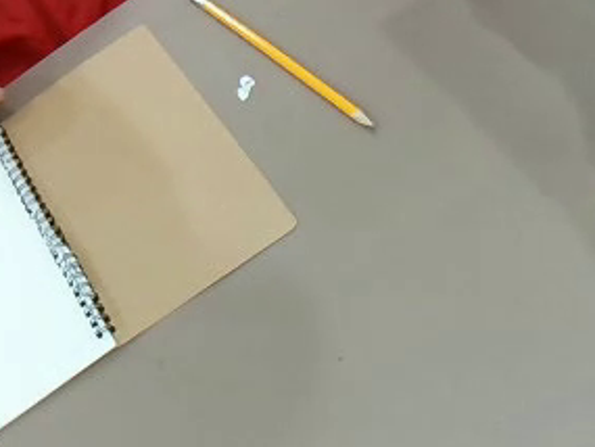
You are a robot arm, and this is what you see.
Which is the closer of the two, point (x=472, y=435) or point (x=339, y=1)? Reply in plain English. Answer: That's point (x=472, y=435).
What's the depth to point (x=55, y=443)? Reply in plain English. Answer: Estimated at 441 mm.
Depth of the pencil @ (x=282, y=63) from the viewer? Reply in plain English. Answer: Close to 512 mm.
